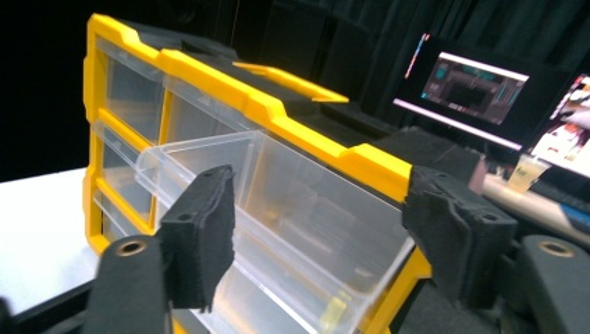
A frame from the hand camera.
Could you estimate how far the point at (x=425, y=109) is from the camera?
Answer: 144.6 cm
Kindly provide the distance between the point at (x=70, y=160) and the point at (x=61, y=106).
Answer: 21.8 cm
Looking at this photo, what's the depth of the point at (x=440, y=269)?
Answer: 7.8 cm
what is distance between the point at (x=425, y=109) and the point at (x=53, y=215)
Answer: 144.4 cm
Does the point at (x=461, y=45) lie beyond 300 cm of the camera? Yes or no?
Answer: no
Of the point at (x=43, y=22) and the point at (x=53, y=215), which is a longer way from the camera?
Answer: the point at (x=43, y=22)
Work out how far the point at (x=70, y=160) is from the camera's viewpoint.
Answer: 116.0 cm
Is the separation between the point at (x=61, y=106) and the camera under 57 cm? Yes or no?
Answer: no
